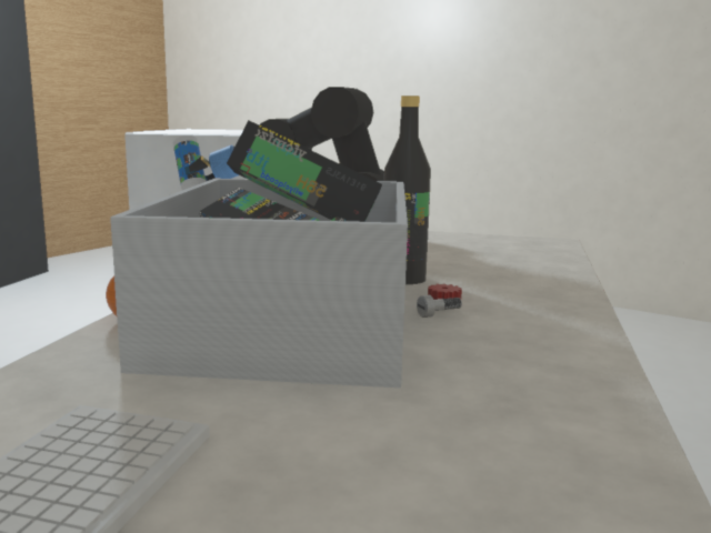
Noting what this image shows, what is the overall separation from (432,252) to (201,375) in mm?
736

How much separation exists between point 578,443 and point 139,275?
44.8 centimetres

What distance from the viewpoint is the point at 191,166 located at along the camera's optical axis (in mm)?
1549

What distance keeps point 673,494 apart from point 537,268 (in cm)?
74.2

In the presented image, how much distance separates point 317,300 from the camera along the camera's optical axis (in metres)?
0.66

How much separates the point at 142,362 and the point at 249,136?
0.34 meters

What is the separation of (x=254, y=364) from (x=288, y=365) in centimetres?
3.5

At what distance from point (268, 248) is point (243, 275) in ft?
0.13

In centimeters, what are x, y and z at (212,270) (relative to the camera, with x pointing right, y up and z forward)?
(-14.5, -0.4, 66.2)

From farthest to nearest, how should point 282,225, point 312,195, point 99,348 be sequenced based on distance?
point 312,195 > point 99,348 > point 282,225

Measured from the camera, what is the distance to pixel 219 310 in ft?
2.20

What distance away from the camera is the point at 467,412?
0.63 m

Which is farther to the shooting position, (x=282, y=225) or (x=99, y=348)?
(x=99, y=348)

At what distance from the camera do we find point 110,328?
837 mm

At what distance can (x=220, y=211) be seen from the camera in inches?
31.34

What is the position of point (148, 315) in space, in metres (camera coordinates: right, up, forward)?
(-0.217, -0.052, 0.678)

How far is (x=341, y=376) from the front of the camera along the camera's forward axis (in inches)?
26.76

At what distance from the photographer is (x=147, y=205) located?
735 millimetres

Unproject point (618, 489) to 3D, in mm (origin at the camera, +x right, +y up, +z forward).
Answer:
(198, -168, 508)

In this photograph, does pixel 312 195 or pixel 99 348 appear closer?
pixel 99 348

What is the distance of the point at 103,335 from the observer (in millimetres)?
807

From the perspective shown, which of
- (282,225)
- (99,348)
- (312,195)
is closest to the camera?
(282,225)
